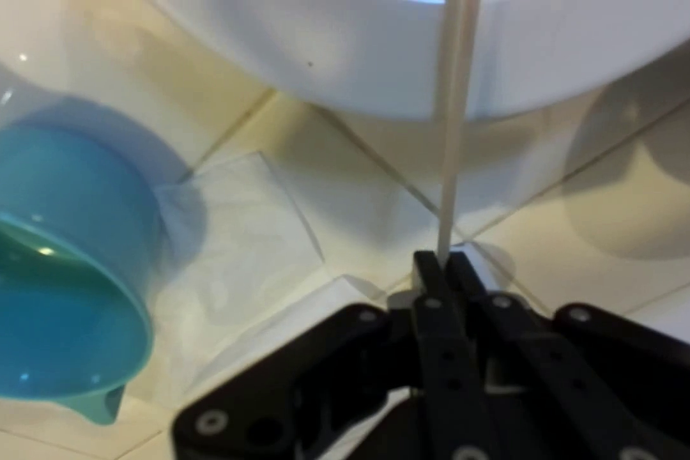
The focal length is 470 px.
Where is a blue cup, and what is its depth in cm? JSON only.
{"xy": [68, 173], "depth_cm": 14.9}
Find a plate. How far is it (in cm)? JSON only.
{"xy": [356, 73], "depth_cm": 14.3}
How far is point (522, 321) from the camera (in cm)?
11.8
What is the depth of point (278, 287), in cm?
23.4
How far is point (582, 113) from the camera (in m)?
0.182
